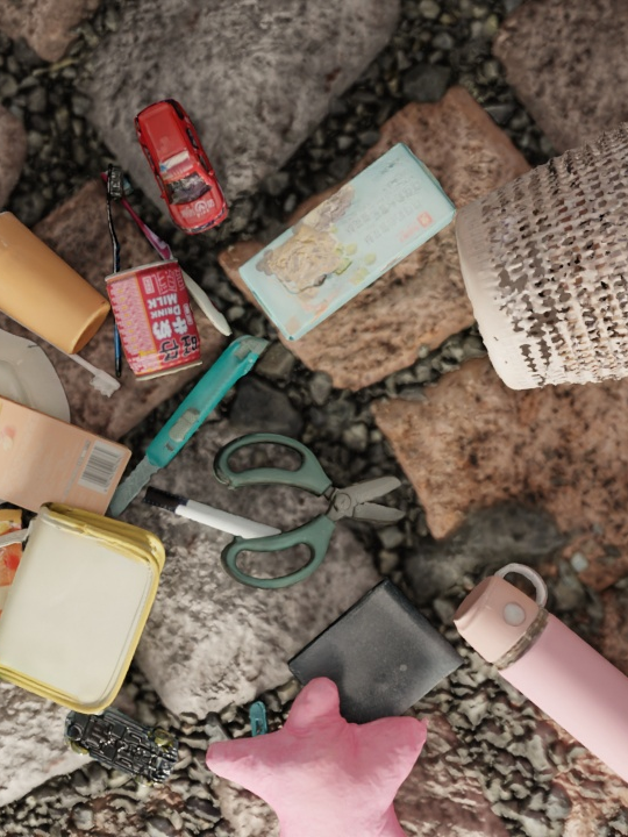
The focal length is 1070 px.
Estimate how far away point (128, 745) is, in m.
0.934
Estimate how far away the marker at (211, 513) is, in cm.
93.8
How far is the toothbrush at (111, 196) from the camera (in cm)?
94.8
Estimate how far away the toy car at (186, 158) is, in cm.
93.0
